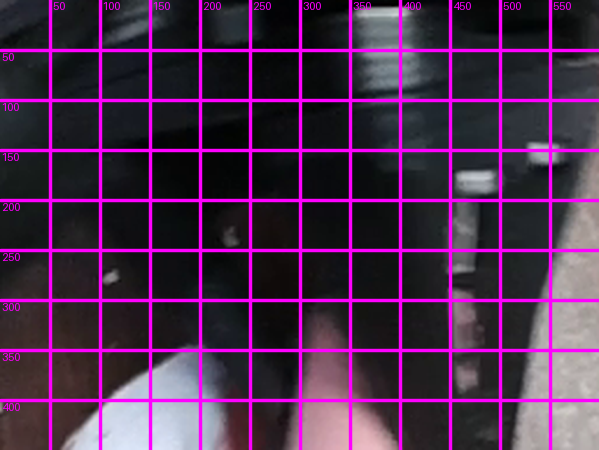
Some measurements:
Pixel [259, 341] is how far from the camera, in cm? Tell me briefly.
Depth: 14.2 centimeters.

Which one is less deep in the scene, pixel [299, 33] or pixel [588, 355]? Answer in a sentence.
It's pixel [299, 33].

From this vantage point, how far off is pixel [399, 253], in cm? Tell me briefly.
Approximately 9.7 centimeters.

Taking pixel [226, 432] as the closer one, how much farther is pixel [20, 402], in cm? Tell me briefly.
2.5 centimeters, approximately.

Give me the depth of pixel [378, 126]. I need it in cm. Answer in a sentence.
It's 8.8 centimeters away.

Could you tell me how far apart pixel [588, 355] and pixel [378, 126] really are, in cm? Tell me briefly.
Just about 10.6 centimeters.

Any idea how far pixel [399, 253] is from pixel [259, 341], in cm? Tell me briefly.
About 5.3 centimeters.

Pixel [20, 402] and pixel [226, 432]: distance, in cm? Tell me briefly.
About 5.7 centimeters apart.

